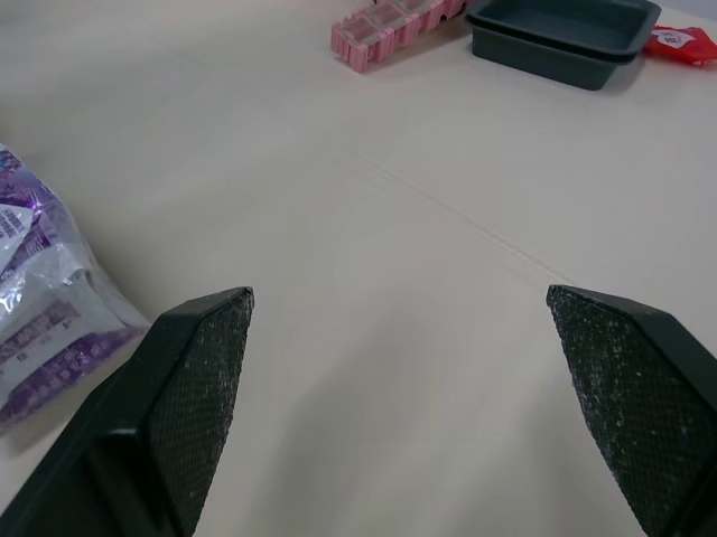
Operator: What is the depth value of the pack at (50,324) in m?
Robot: 0.133 meters
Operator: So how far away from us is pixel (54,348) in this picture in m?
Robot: 0.135 meters
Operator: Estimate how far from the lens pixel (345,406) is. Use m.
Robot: 0.140 meters
